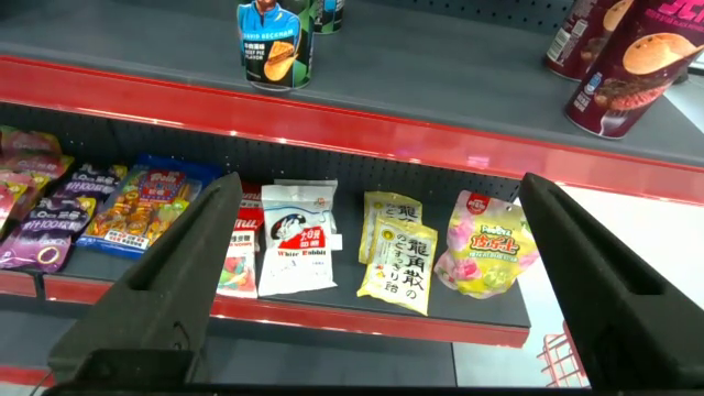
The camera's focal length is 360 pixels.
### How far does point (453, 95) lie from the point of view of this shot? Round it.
Looks like 15 inches.

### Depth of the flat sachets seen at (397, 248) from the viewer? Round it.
29 inches.

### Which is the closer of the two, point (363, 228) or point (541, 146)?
The closer one is point (541, 146).

